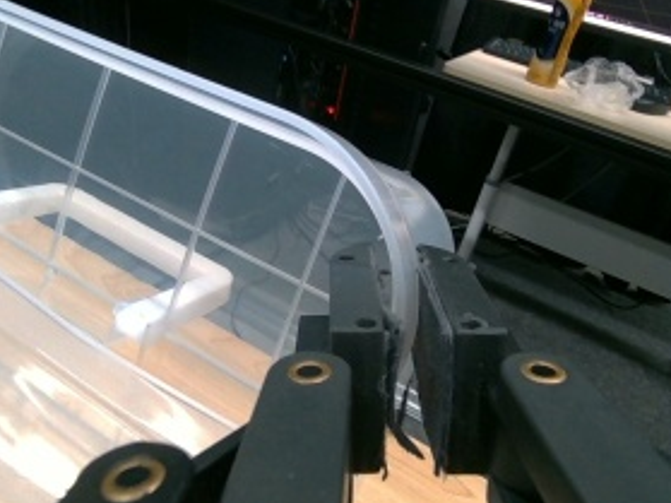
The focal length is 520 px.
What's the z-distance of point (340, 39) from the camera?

About 103 cm

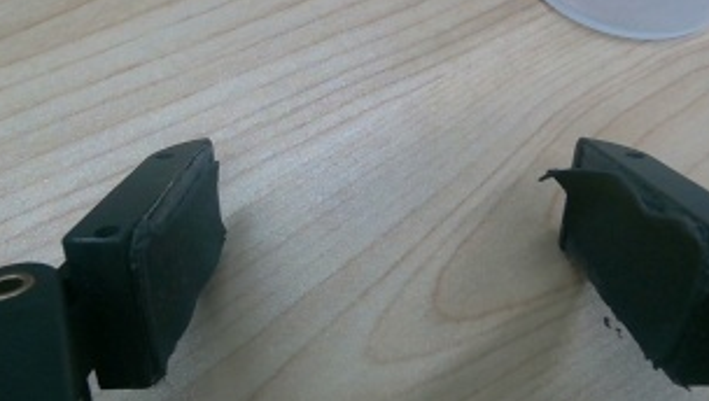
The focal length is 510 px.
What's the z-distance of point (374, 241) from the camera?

About 11 cm

